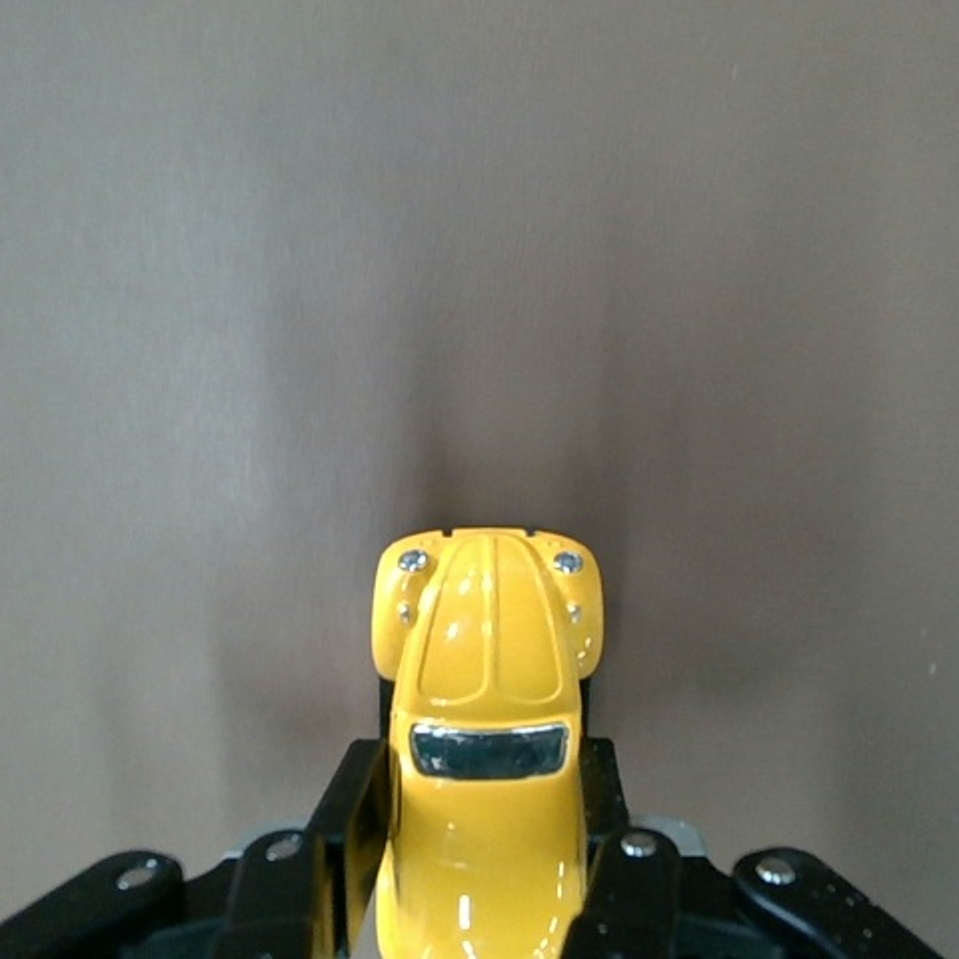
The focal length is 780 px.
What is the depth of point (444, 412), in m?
0.167
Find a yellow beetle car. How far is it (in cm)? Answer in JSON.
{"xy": [488, 614], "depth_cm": 14.7}
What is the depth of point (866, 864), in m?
0.194
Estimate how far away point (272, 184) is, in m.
0.157
